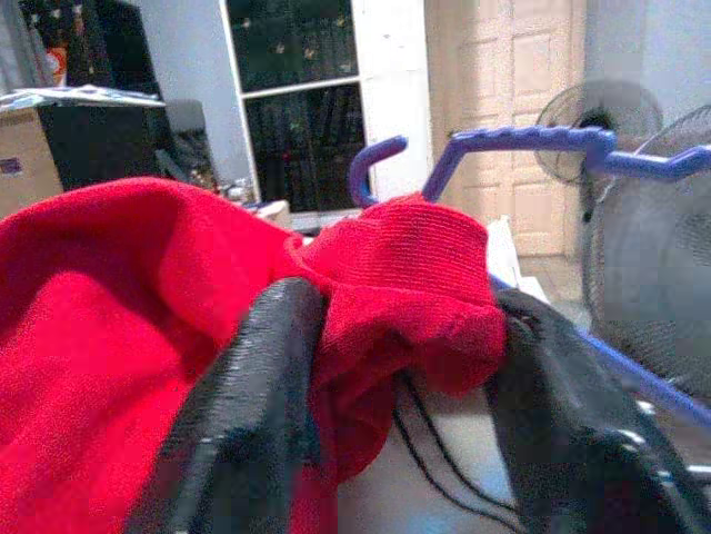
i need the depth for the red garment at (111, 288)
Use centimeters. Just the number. 11
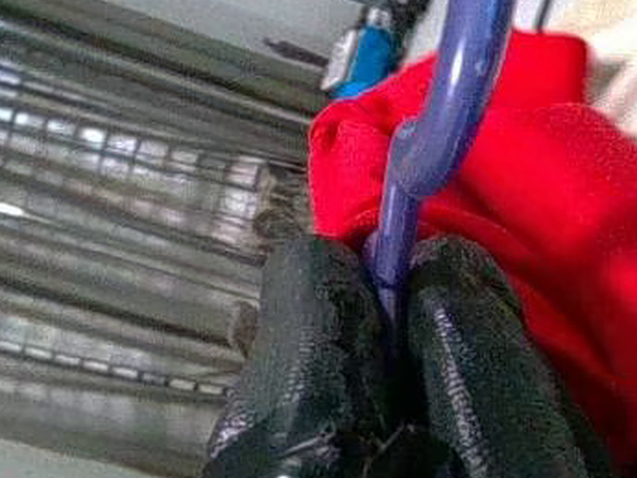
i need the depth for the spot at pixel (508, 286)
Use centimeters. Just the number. 8
